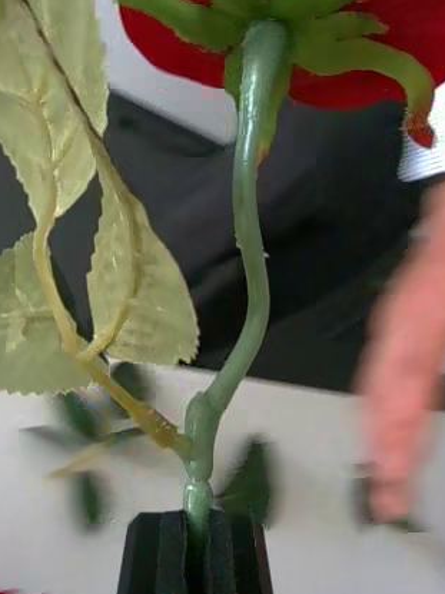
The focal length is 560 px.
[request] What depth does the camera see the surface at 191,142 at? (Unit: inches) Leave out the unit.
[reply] 89.0
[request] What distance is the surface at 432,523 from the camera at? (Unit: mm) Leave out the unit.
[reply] 689
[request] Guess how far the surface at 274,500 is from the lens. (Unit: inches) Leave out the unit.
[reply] 21.3
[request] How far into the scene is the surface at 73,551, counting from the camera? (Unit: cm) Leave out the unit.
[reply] 40.0
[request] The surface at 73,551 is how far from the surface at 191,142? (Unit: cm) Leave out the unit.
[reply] 203.0
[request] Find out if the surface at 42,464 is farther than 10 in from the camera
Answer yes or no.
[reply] Yes
